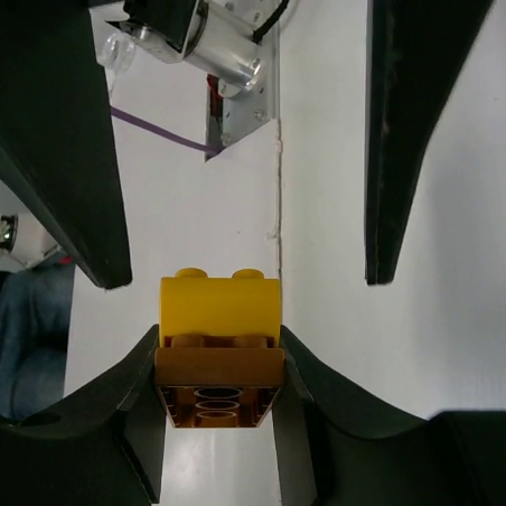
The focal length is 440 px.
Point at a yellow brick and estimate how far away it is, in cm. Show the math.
Position in the image: (219, 300)
Endpoints: (159, 312), (280, 312)
Span in pixels = 280 - 159 = 121 px
Physical span ~ 3.1 cm
Depth = focal length * physical span / span in pixels = 440 * 3.1 / 121 = 11.3 cm
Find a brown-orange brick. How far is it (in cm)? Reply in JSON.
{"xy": [219, 390], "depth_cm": 11.6}
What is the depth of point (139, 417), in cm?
8.9
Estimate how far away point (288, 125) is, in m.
0.437
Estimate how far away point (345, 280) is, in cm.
35.0
